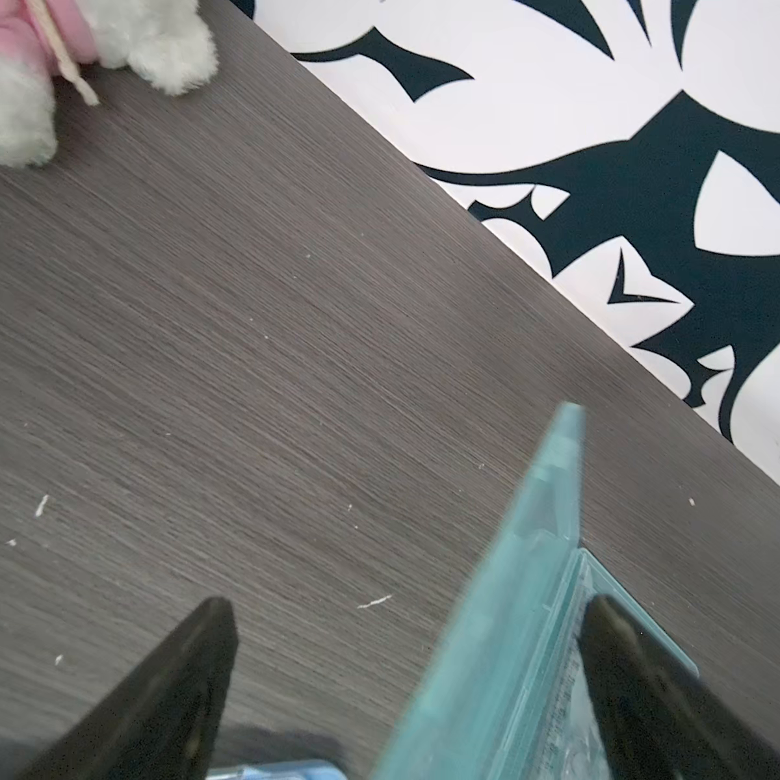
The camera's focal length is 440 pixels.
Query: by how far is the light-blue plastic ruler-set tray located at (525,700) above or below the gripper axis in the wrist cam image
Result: Down by 9 inches
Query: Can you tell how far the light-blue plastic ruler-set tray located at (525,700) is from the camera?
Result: 12 inches
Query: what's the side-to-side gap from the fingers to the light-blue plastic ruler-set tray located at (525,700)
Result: Right by 4 inches
